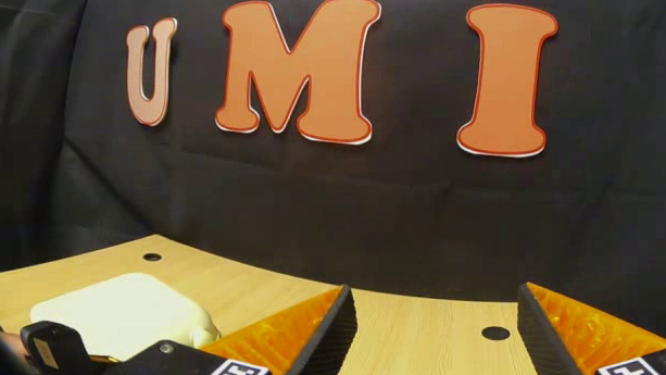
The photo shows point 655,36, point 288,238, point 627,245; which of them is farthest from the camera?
point 288,238

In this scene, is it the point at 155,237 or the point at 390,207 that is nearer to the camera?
the point at 390,207

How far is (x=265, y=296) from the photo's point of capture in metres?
0.727

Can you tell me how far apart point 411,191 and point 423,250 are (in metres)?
0.141

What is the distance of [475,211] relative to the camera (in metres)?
0.608

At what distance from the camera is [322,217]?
732 millimetres

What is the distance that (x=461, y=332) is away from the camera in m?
0.574

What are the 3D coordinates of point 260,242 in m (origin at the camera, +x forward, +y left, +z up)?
(0.821, 0.179, -0.152)

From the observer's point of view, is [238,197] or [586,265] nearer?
[586,265]

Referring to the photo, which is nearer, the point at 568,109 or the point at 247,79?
the point at 568,109

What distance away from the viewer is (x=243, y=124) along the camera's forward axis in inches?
28.81

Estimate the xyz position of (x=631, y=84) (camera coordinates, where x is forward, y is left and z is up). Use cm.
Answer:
(42.3, -52.0, 19.5)

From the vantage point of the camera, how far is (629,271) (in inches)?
20.26

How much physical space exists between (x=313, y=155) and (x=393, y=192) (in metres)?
0.178

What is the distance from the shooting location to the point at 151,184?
36.33 inches

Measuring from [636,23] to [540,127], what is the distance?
0.308 meters

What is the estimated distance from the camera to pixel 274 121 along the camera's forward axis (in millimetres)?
701

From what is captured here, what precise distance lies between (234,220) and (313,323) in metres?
0.739

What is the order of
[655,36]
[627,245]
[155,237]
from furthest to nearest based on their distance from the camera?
1. [155,237]
2. [627,245]
3. [655,36]

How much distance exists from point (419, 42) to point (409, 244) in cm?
43.6

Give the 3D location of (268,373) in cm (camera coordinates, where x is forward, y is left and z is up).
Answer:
(8.7, 2.3, -6.1)

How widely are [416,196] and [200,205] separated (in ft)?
1.802

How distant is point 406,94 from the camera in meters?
0.589
